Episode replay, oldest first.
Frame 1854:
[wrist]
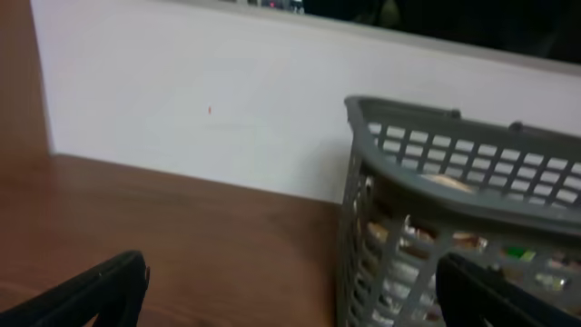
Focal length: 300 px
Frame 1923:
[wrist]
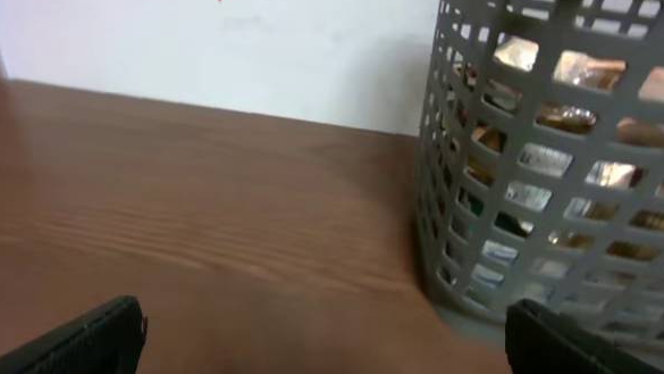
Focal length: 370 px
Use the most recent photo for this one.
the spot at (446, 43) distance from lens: 30.0 cm
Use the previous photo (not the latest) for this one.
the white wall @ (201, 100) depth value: 61.5 cm
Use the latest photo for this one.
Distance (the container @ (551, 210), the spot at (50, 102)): 66.2 cm
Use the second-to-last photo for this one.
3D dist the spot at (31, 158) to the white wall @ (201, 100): 38.5 cm
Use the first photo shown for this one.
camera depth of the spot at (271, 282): 45.1 cm
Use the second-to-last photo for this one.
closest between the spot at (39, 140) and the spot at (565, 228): The spot at (565, 228)
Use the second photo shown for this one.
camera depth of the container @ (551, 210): 20.5 cm
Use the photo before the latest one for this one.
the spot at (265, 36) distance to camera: 55.6 cm
